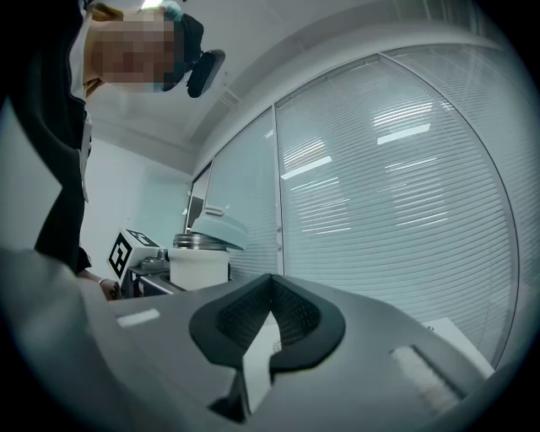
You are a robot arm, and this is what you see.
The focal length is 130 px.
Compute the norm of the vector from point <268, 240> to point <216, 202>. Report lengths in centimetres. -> 83.1
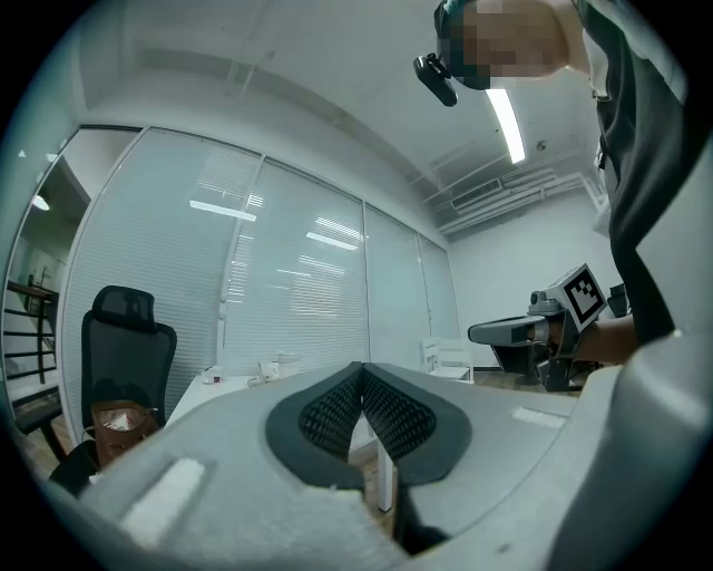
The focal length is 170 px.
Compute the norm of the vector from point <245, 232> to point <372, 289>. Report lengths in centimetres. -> 114.6
